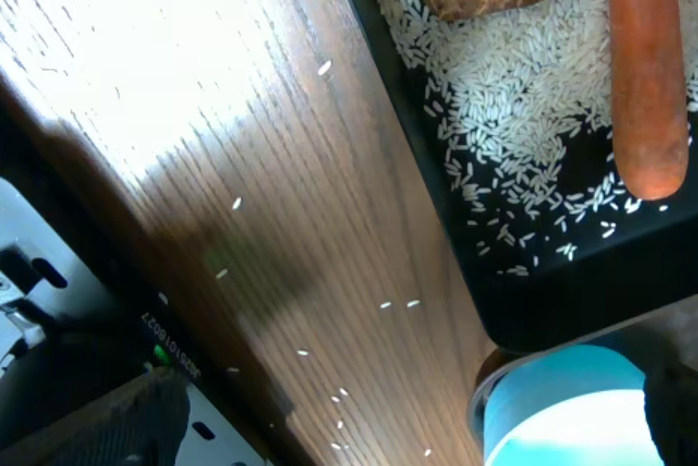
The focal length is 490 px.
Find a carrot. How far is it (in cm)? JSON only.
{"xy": [650, 149], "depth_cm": 19.2}
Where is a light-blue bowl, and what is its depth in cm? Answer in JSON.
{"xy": [568, 439], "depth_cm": 33.5}
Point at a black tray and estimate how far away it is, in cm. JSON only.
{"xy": [638, 270], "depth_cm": 24.1}
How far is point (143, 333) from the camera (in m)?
0.21
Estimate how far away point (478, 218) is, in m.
0.23
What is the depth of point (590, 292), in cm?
24.1
